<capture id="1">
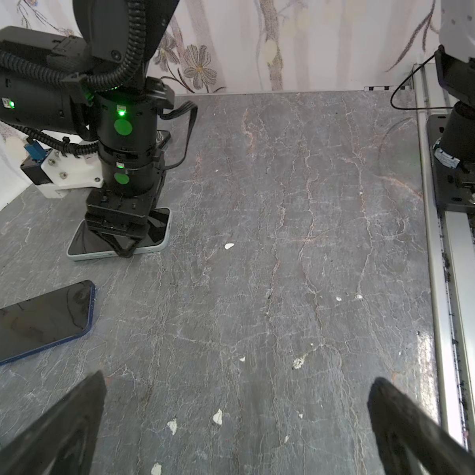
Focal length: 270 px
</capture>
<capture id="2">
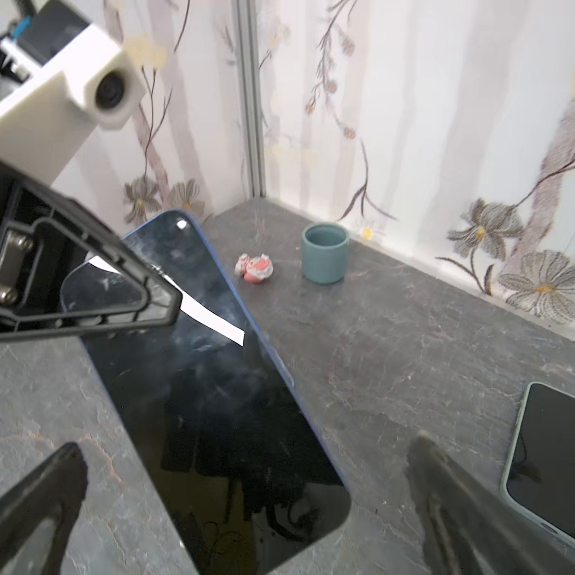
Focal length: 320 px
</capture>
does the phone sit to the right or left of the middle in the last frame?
right

